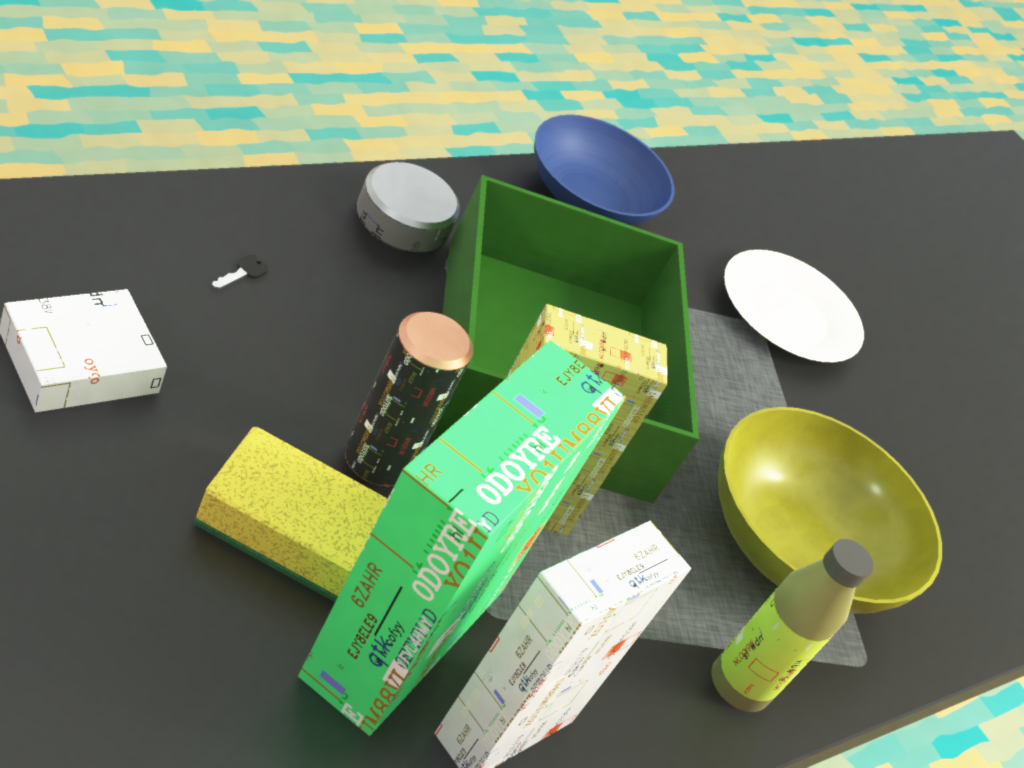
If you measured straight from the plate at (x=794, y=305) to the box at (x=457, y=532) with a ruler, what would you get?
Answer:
~70.9 centimeters
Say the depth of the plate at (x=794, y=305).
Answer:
~138.7 centimeters
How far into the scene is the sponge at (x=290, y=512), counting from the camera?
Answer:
~93.9 centimeters
